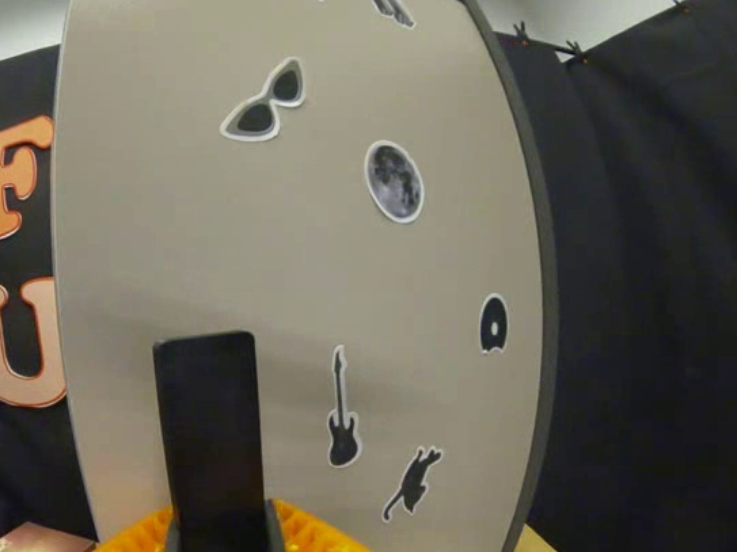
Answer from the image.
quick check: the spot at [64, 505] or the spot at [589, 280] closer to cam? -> spot at [64, 505]
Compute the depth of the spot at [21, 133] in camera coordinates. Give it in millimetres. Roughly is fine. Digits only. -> 655
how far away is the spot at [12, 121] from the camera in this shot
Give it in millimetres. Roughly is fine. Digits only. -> 653
